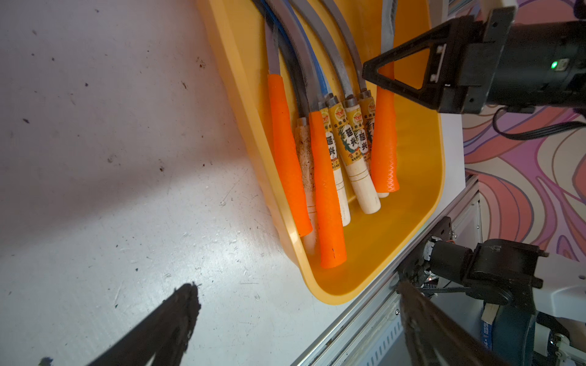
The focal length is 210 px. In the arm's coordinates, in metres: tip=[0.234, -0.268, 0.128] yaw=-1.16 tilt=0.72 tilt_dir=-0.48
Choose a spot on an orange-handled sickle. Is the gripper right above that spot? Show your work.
Orange-handled sickle: pixel (384, 139)
Spot straight below the gripper: (223, 234)
Error right in the picture: about 0.170 m
Error up in the picture: about 0.089 m
Picture right, in the arm's axes = (cos(yaw), sin(yaw)) = (cos(-1.16), sin(-1.16)) = (0.399, -0.917)
Picture up, in the arm's axes = (-sin(yaw), cos(yaw)) = (0.917, 0.399)
Move = error right * picture right + error up * picture up = 0.170 * (0.399, -0.917) + 0.089 * (0.917, 0.399) = (0.149, -0.120) m
Target = tip + move = (0.234, -0.268) + (0.149, -0.120) = (0.383, -0.388) m
Distance to move = sqrt(0.149^2 + (-0.120)^2) = 0.191 m
Lined up (within 0.02 m)? 0.191 >= 0.02, so no
